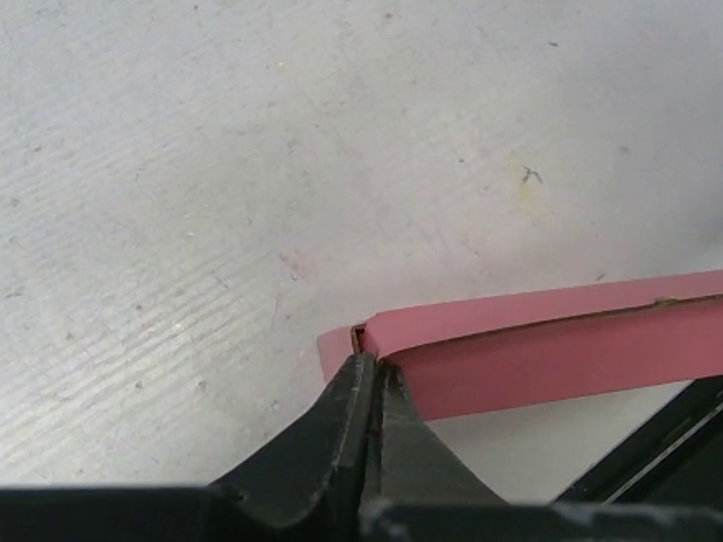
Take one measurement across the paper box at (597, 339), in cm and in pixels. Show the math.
Physical span ≈ 2.7 cm
Opposite edges: (590, 285), (605, 392)
Span in the image = √((605 - 590)² + (392 - 285)²) = 108 px
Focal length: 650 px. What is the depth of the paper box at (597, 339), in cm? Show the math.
Distance from the camera = focal length × physical span / span in the image = 650 × 2.7 / 108 = 16.3 cm
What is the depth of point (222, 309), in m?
0.22
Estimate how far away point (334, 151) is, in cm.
24.0
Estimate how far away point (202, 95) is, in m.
0.23
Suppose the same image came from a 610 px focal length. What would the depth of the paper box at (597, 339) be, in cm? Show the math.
Distance from the camera = focal length × physical span / span in the image = 610 × 2.7 / 108 = 15.2 cm
